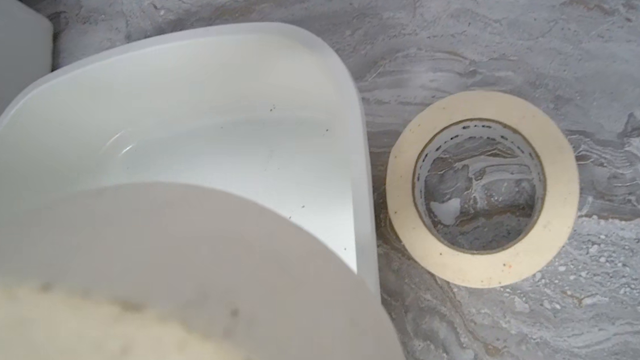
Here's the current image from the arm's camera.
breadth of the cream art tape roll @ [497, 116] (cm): 11.5
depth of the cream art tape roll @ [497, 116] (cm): 24.2
